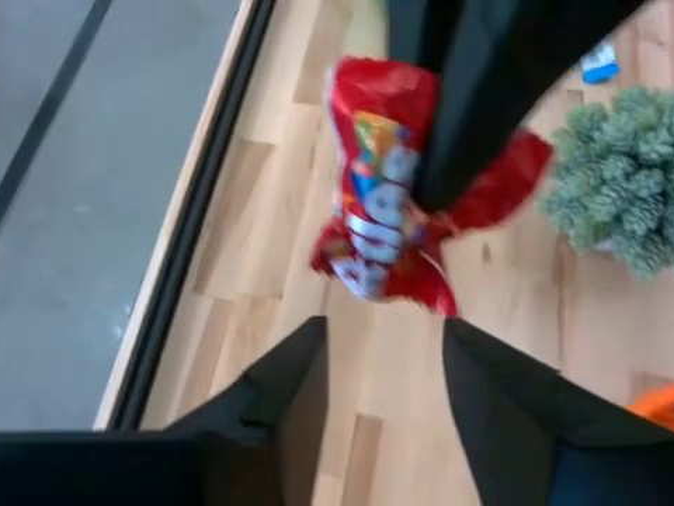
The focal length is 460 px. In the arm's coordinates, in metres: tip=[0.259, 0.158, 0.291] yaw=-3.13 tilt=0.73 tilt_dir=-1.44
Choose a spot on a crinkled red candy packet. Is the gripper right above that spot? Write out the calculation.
Crinkled red candy packet: pixel (381, 238)
Spot straight below the gripper: (399, 409)
Error right in the picture ≈ -0.001 m
Error up in the picture ≈ 0.020 m
Picture right, in the arm's axes = (cos(yaw), sin(yaw)) = (cos(-3.13), sin(-3.13)) = (-1.000, -0.012)
Picture up, in the arm's axes = (-sin(yaw), cos(yaw)) = (0.012, -1.000)
Move = error right × picture right + error up × picture up = -0.001 × (-1.000, -0.012) + 0.020 × (0.012, -1.000) = (0.001, -0.020) m
Target = tip + move = (0.259, 0.158) + (0.001, -0.020) = (0.260, 0.138) m
Length of the move = √(0.001² + (-0.020)²) = 0.02002 m
Lined up (within 0.02 m)? 0.02002 ≥ 0.02, so no
